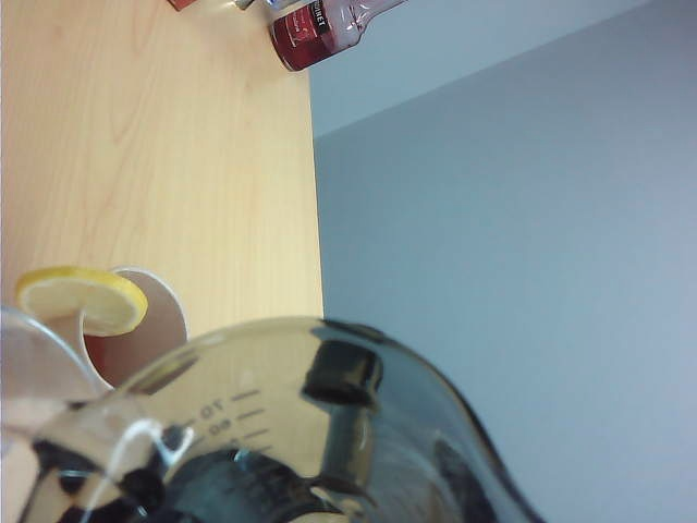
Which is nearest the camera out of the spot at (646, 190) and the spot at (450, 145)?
The spot at (646, 190)
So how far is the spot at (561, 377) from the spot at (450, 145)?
1.03 m
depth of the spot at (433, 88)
2.23 m
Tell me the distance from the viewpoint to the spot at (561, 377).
1.46 m
